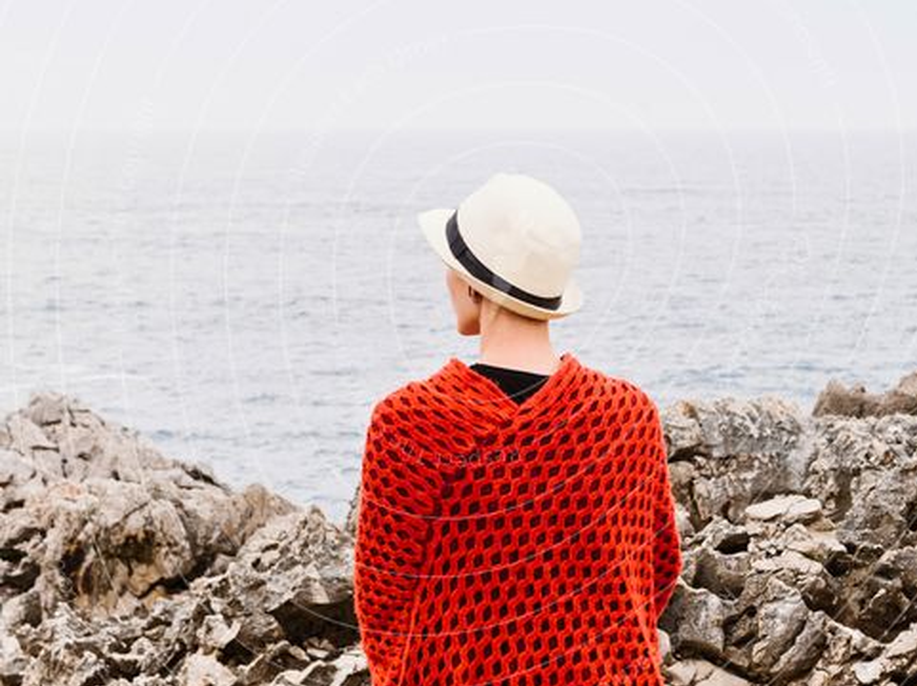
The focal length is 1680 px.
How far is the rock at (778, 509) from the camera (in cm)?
788.1
